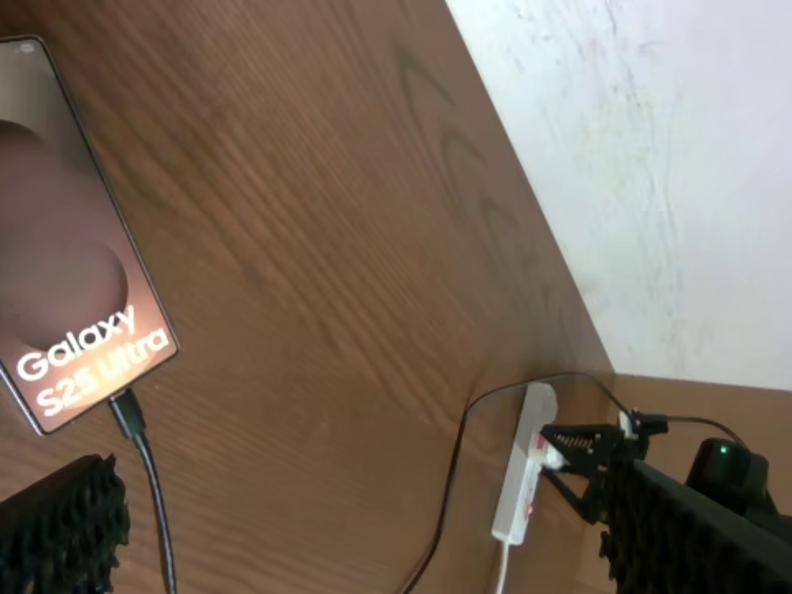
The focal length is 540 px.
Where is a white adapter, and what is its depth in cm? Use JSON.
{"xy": [540, 398], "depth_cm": 70.3}
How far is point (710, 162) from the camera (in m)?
0.579
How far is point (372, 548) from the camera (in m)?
0.462
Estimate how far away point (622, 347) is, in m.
1.019
